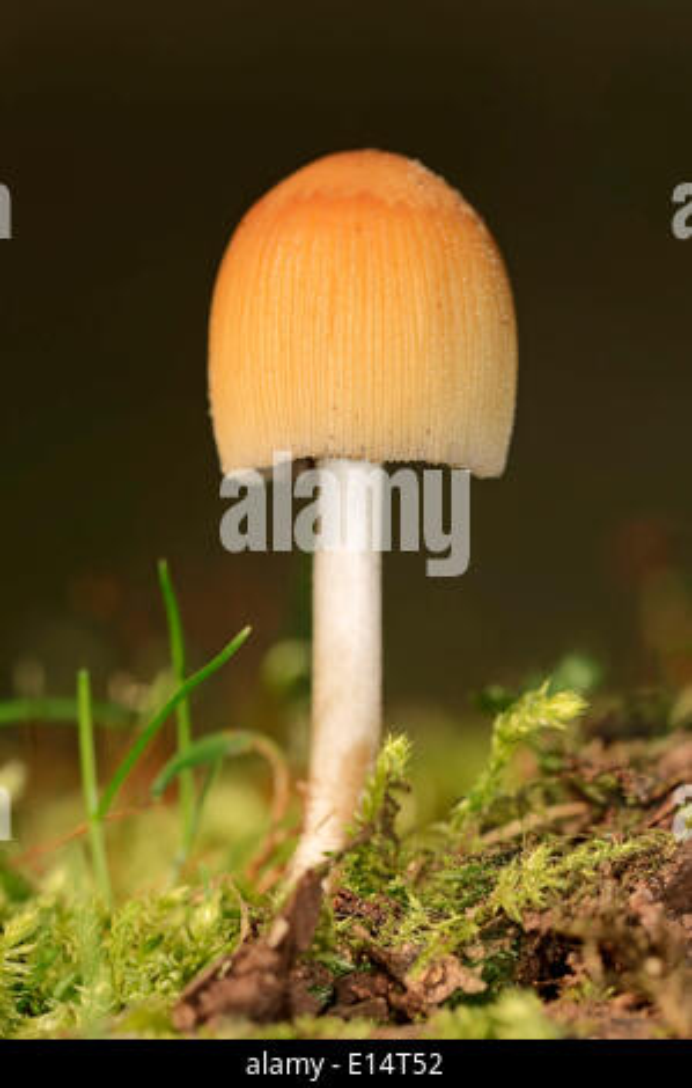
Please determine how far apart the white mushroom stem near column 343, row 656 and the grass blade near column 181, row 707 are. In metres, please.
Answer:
0.016m or so.
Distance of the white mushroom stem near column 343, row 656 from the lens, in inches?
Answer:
About 6.8in from the camera.
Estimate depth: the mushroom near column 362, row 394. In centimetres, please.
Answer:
Looks like 15.8cm.
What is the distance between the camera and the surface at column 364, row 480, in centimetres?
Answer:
Close to 17.2cm.
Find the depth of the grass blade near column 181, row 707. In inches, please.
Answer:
6.7in or so.
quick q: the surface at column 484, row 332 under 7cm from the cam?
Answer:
No.
